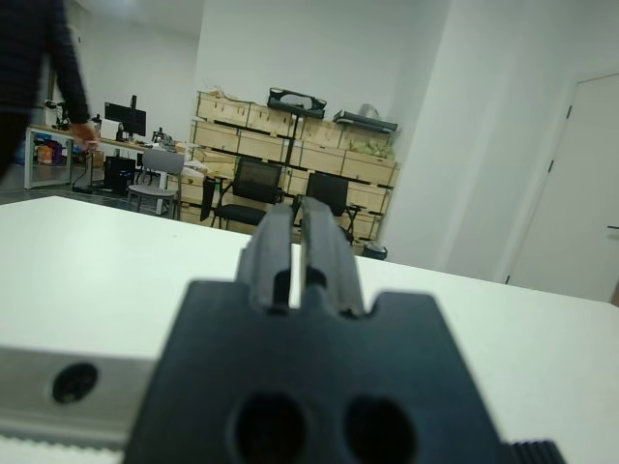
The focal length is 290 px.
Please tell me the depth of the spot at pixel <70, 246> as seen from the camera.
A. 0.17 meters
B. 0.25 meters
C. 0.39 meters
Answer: C
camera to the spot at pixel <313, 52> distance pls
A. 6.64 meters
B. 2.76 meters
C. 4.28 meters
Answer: B
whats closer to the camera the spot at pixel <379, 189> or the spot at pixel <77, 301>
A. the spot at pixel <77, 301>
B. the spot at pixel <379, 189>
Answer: A
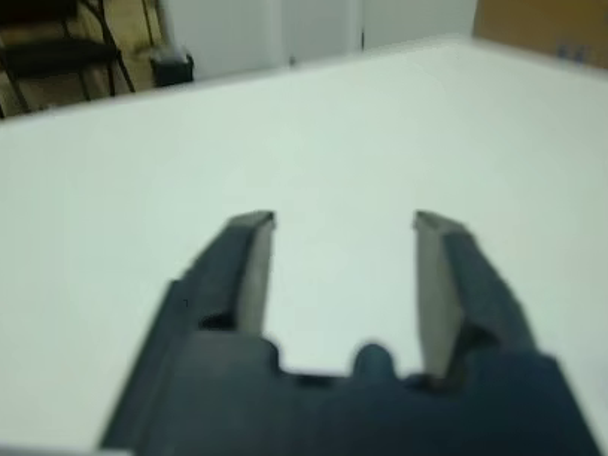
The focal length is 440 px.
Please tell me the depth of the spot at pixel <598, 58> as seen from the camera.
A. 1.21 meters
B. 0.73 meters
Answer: A
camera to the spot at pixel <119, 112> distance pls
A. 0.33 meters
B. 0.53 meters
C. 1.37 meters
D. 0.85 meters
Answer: B
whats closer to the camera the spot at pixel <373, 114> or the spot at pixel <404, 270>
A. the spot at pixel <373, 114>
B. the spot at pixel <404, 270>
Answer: B
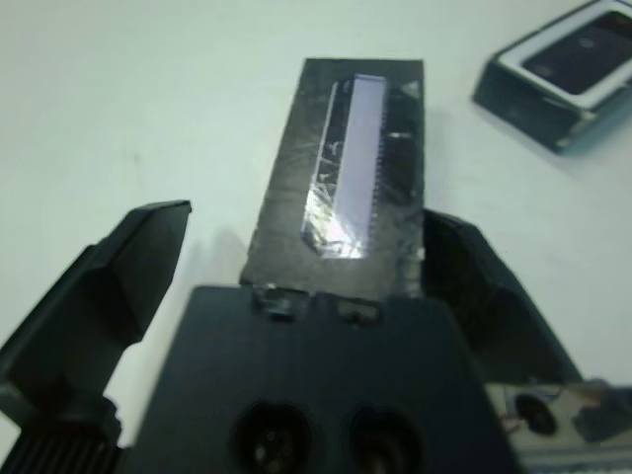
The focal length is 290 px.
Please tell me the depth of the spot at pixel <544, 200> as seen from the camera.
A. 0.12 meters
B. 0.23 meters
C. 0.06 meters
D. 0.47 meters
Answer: A
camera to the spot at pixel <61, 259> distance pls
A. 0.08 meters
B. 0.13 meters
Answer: B
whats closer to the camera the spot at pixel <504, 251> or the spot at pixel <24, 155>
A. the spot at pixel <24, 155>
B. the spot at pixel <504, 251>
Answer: B
